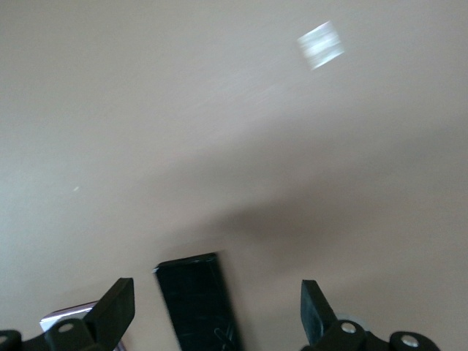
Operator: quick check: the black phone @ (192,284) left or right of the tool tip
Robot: left
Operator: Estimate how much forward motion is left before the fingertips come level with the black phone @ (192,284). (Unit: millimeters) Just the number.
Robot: 129
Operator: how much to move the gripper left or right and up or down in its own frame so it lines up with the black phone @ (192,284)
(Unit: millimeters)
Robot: 36 left and 61 down
